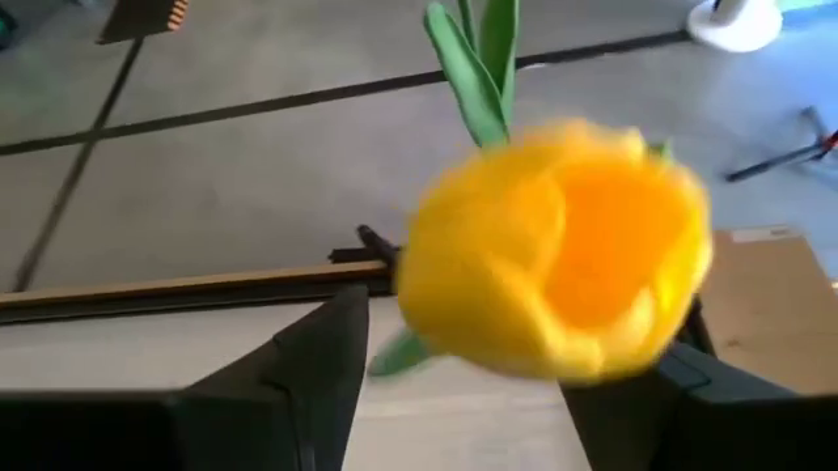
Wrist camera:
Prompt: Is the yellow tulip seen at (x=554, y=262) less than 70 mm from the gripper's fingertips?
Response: Yes.

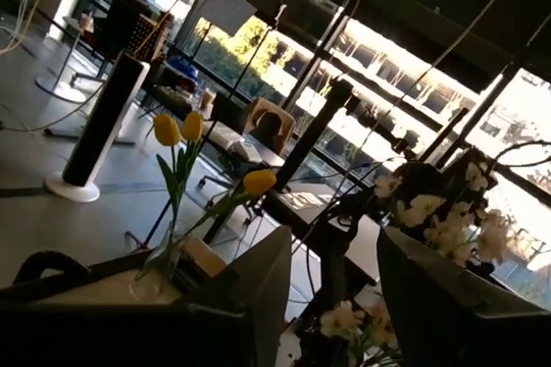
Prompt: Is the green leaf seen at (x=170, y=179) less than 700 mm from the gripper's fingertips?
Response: Yes.

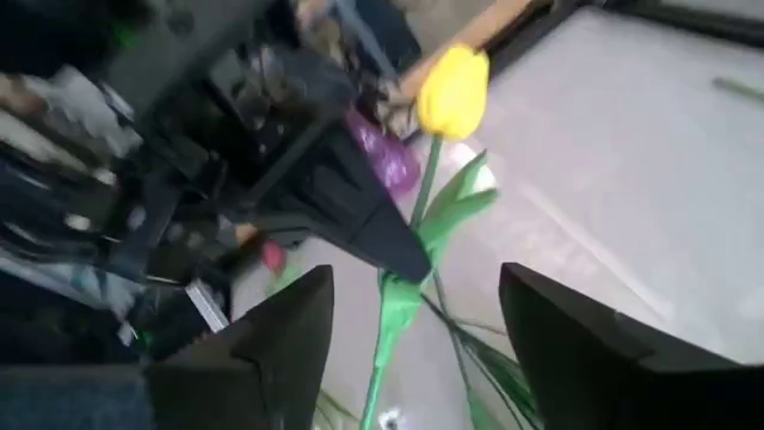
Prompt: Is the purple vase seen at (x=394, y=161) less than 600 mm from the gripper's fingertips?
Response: Yes.

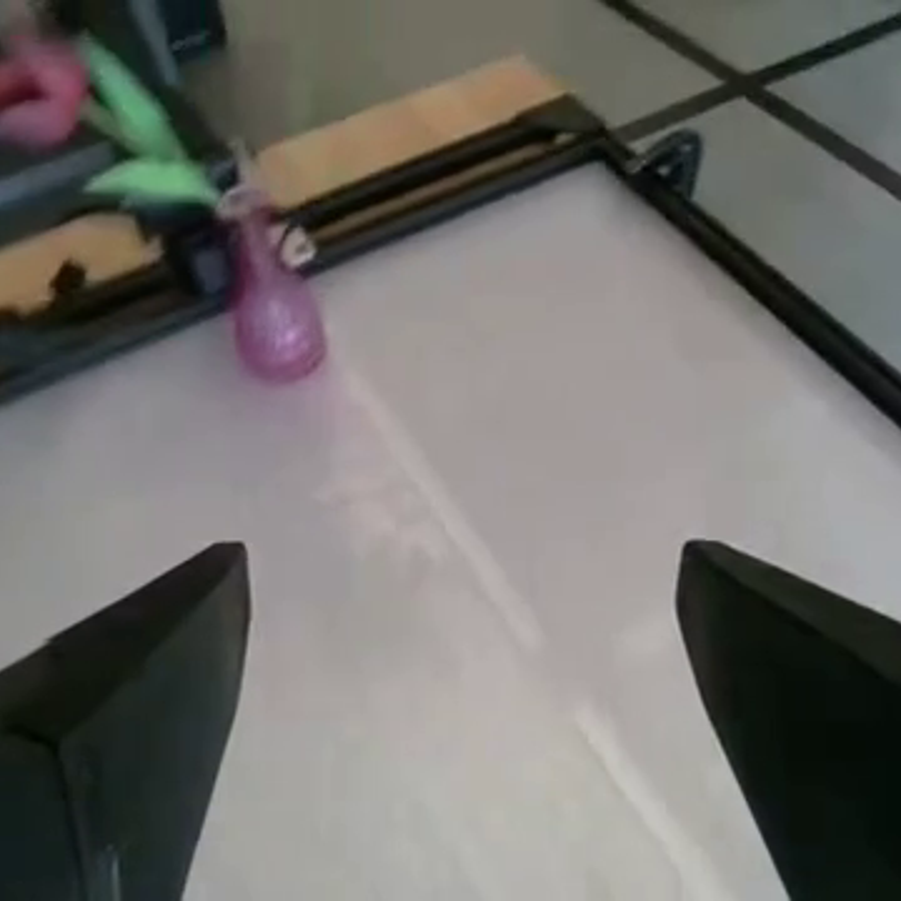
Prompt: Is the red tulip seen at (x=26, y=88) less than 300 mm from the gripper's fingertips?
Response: No.

